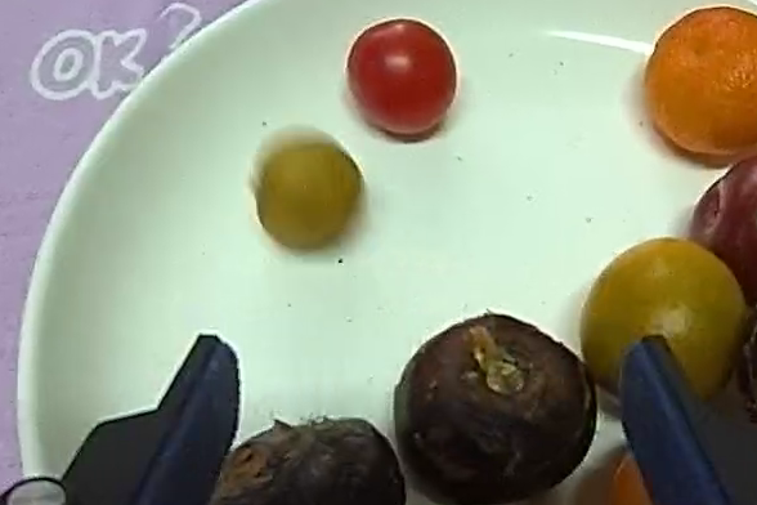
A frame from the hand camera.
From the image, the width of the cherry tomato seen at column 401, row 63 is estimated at three centimetres.
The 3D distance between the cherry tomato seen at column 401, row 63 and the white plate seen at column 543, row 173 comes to five centimetres.
